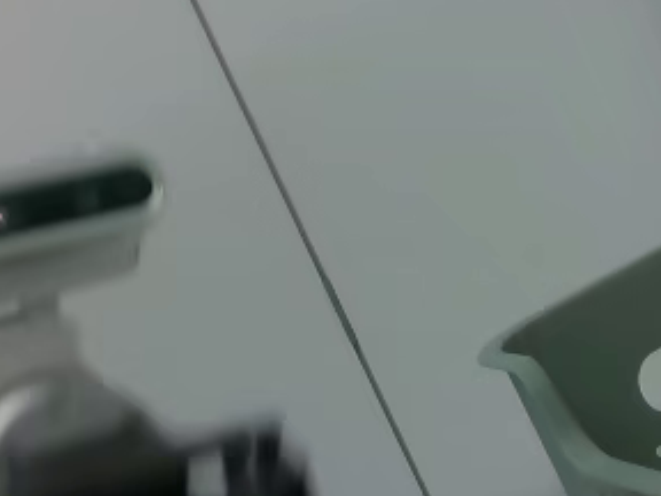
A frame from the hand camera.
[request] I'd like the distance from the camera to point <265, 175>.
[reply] 87.1 cm
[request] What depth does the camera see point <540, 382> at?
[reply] 46.7 cm
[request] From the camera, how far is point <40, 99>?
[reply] 84.0 cm
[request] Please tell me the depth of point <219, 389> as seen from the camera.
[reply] 86.8 cm
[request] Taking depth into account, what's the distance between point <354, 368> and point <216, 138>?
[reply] 16.9 cm
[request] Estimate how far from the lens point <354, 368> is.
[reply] 88.7 cm
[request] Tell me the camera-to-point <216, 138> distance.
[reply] 86.5 cm
